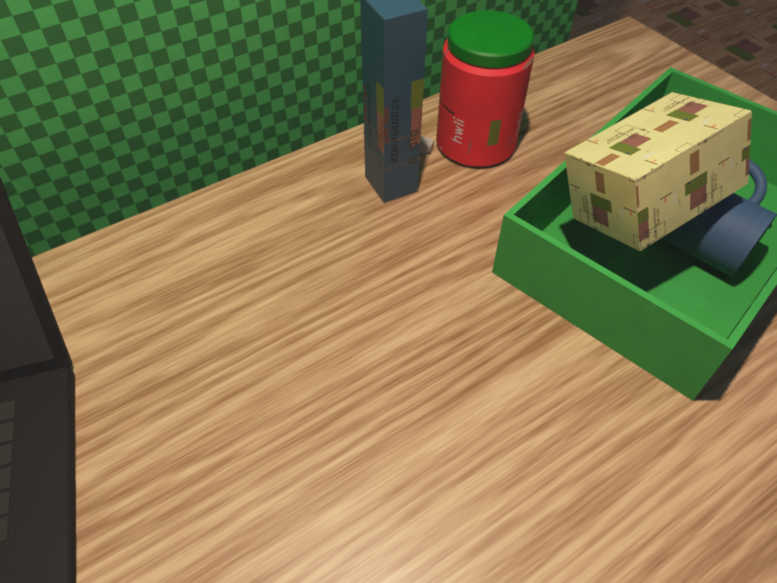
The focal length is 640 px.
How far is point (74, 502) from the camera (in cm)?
45.9
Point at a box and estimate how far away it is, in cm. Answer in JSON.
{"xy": [659, 168], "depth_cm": 48.2}
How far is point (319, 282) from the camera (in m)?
0.592
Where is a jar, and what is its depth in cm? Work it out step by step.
Pixel: (483, 86)
Endpoints: (478, 166), (492, 11)
Span in the image = sqrt((492 - 478)^2 + (166 - 11)^2) = 156 px
True span: about 15.1 cm
Distance from the camera = focal length * true span / span in the image = 640 * 15.1 / 156 = 61.9 cm
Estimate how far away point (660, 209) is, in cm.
50.3
